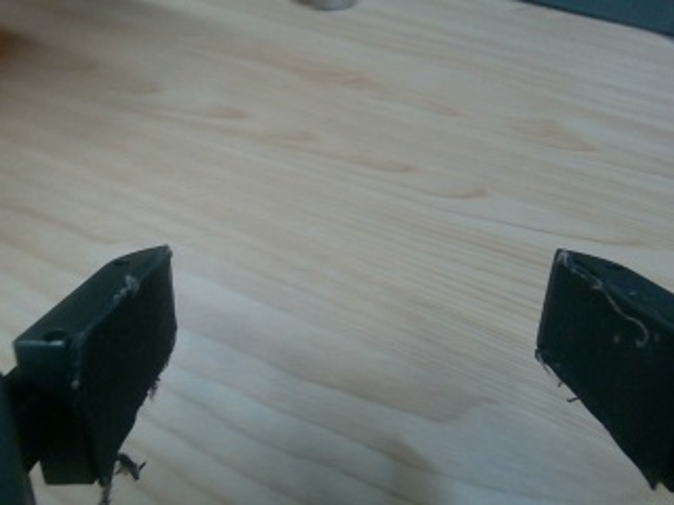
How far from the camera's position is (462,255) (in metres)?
0.180

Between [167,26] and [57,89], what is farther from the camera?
[167,26]

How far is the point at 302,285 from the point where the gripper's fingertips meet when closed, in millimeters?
50

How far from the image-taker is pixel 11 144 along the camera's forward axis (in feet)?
0.616

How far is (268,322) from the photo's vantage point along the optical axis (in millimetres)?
148

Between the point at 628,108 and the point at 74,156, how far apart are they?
0.298 m

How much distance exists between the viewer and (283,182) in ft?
0.638

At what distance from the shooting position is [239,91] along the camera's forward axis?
0.237m

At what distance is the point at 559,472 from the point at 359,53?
0.798ft

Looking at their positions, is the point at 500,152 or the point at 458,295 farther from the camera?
the point at 500,152

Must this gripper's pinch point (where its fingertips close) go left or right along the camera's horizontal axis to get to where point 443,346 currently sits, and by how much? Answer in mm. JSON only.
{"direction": "right", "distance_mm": 32}

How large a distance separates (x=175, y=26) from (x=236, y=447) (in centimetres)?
25.9

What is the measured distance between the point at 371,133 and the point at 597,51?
20.6 cm

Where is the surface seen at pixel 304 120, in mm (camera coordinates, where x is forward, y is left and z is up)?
(226, 16, 65)

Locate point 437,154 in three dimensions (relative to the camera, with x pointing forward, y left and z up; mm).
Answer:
(222, -47, 47)

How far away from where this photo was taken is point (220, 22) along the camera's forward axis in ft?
0.947

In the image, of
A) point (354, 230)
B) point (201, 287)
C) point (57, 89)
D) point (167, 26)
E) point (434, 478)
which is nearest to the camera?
point (434, 478)

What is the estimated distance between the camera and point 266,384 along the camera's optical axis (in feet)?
0.442

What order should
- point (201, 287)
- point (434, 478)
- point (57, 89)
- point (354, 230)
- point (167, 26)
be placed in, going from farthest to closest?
point (167, 26), point (57, 89), point (354, 230), point (201, 287), point (434, 478)

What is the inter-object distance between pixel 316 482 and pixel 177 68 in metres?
0.221

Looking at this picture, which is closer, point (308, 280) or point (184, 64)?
point (308, 280)

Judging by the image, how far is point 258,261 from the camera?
0.164 meters

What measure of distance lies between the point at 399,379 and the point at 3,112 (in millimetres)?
210

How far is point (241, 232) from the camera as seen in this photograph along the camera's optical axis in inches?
6.80

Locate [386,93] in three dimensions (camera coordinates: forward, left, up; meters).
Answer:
(0.254, -0.027, 0.088)

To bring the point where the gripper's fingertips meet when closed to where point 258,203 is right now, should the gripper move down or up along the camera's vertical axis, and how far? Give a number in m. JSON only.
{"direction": "up", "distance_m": 0.026}

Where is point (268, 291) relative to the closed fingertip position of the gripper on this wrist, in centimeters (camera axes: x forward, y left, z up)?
(4.4, 2.6, -0.7)
